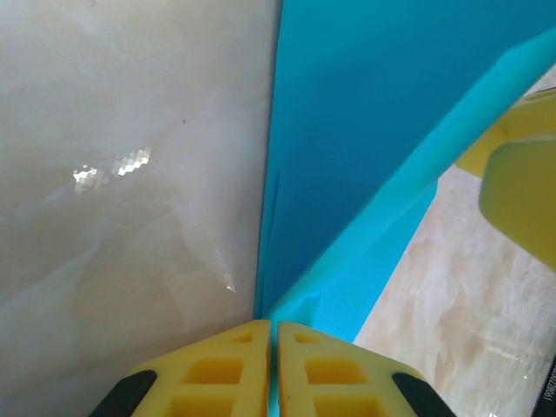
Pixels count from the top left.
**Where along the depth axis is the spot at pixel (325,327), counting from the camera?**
11.1 centimeters

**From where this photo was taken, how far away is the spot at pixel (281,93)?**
9.0 centimeters

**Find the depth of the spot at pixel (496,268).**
21.3 centimeters

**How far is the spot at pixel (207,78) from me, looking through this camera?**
7.9 centimeters

